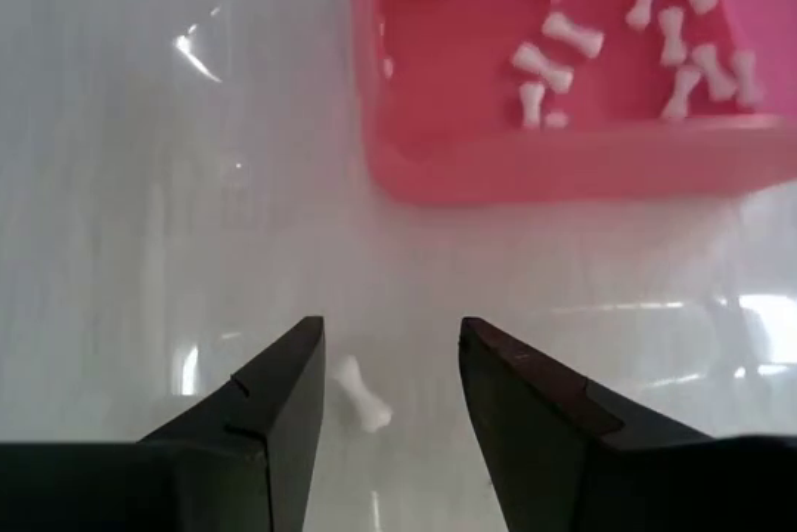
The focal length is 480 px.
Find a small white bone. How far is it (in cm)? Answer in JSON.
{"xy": [530, 59], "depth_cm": 18.6}
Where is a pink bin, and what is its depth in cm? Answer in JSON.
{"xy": [422, 113], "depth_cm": 18.0}
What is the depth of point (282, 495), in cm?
6.7
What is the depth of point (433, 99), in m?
0.183
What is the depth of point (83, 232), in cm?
15.8
